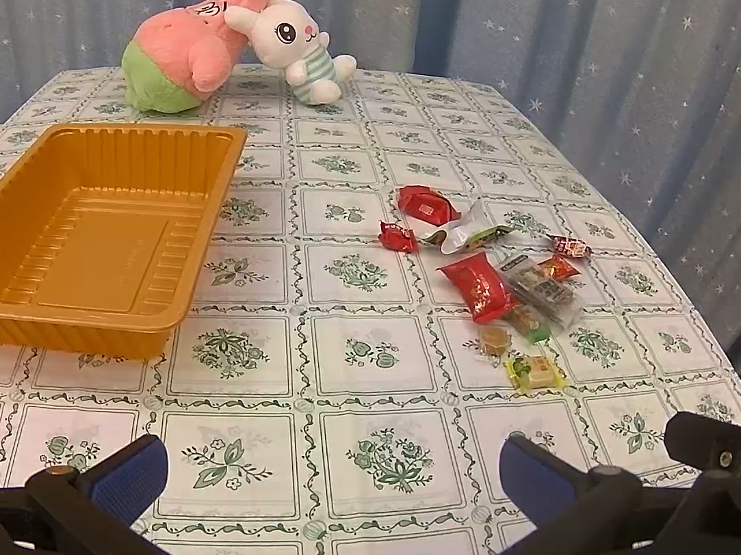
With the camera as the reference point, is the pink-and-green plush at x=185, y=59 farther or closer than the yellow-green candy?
Farther
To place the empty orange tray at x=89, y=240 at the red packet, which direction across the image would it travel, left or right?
Right
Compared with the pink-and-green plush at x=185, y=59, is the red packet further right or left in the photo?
Right
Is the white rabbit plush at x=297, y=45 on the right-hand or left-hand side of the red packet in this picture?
Left
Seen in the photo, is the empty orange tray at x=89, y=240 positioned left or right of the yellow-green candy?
Left
